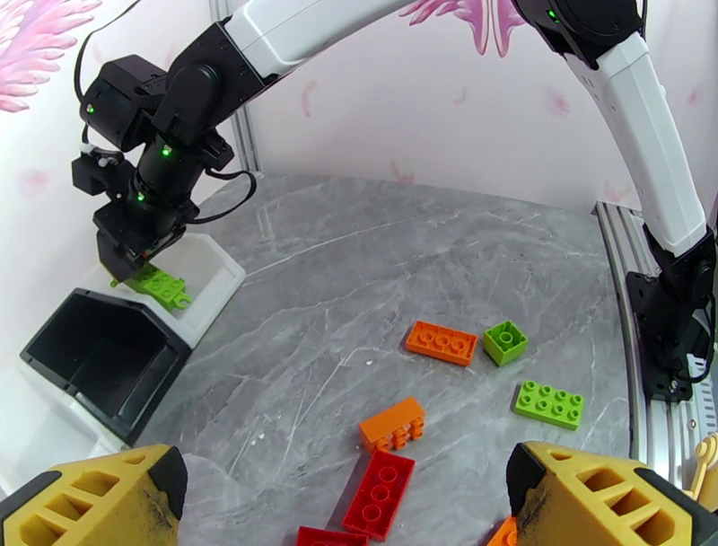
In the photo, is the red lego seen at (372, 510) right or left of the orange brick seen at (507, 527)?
left
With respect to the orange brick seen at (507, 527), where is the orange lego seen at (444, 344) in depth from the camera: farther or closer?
farther
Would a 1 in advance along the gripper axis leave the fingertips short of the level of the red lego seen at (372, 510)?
yes
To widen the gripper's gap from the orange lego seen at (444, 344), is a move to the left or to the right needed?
left
